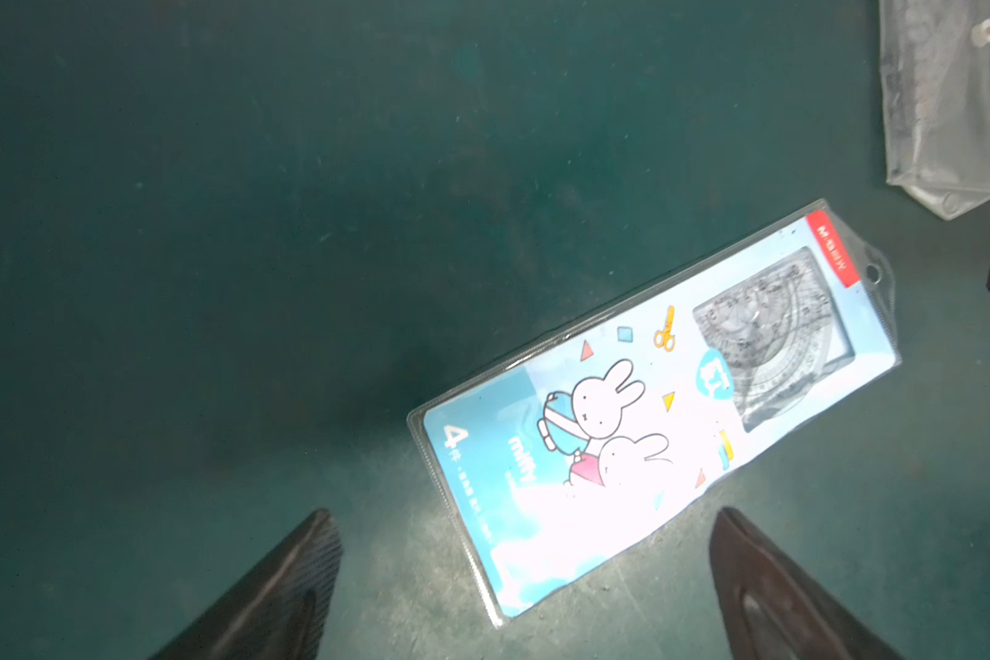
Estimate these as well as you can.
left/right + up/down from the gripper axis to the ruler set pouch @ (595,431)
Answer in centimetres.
right 3.1 cm / down 3.3 cm
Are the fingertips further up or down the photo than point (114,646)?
up
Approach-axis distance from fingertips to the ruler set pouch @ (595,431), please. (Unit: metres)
~0.069 m
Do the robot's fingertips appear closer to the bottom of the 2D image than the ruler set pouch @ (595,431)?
yes
